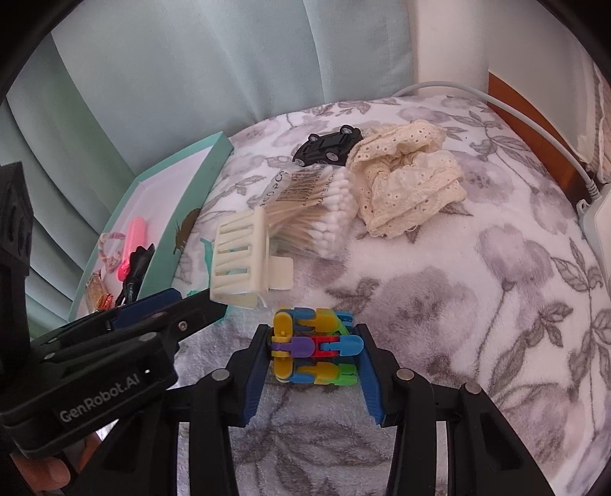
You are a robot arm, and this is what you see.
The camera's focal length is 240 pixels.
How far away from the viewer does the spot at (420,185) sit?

11.1 centimeters.

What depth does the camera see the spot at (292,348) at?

9.3 centimeters.

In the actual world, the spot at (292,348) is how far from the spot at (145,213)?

33.9 centimeters.

